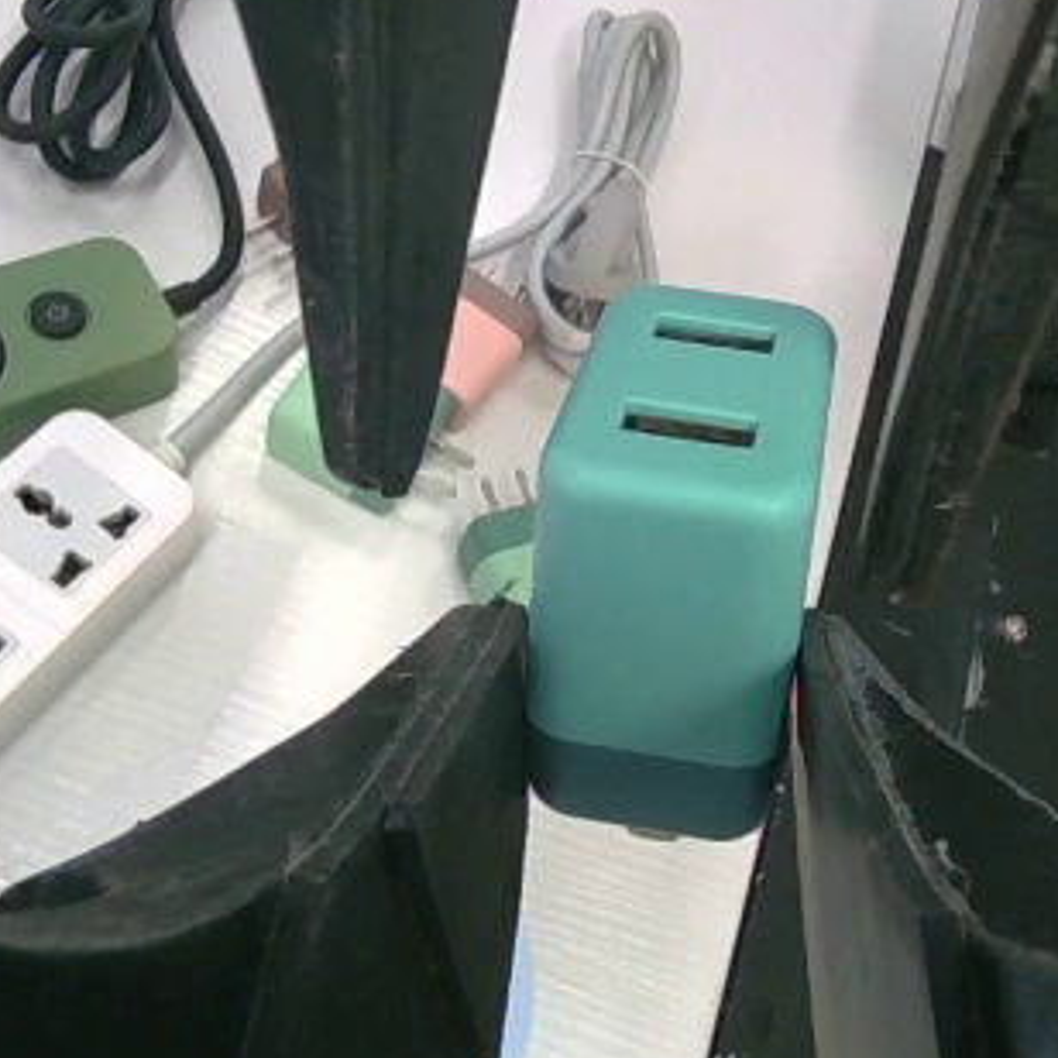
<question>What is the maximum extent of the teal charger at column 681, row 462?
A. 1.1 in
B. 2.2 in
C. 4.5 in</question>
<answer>B</answer>
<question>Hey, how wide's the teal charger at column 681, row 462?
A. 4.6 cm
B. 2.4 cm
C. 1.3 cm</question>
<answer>B</answer>
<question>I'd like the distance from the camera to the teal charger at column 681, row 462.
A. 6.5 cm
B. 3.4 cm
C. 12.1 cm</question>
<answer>C</answer>
